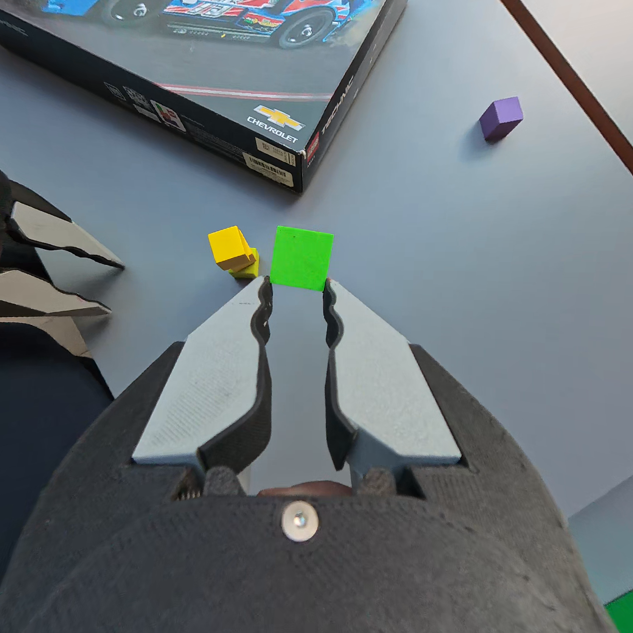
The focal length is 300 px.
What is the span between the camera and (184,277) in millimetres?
309

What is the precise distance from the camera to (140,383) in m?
0.08

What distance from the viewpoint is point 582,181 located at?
33.8cm

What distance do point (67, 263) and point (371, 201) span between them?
32.7cm

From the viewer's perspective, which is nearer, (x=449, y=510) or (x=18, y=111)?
(x=449, y=510)

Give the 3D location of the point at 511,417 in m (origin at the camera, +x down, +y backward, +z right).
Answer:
(0.099, -0.315, 0.191)

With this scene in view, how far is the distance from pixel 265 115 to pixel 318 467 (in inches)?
12.71

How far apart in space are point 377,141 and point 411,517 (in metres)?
0.36

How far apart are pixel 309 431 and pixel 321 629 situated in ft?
0.90

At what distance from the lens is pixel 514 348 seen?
1.053 feet

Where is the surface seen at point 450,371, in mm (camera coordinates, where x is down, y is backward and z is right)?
(55, -316, 133)

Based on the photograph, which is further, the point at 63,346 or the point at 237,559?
the point at 63,346

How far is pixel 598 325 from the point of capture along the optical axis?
32.7cm

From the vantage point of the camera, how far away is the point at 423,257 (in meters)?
0.32

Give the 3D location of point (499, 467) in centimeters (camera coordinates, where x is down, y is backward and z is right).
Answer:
(3.0, -6.5, 3.7)

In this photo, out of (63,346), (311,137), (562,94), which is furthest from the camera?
(562,94)

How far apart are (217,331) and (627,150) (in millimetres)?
474

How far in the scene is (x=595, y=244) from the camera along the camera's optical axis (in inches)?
13.13

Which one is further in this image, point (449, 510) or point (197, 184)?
point (197, 184)

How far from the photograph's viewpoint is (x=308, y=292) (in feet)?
1.03

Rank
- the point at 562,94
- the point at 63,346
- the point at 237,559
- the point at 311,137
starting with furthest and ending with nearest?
the point at 562,94 → the point at 63,346 → the point at 311,137 → the point at 237,559

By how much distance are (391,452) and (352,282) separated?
261 mm

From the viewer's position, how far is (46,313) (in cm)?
23.2
